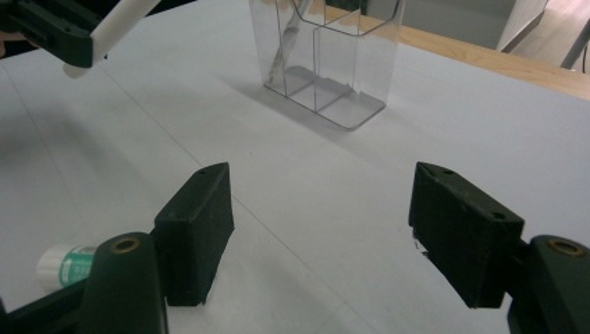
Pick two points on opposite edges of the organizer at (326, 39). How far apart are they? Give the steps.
True size ≈ 12.9 cm
Edges: (260, 64), (393, 64)
Size in pixels = 393 - 260 = 133 px
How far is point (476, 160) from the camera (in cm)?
23.2
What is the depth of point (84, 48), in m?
0.175
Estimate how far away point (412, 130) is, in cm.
26.2
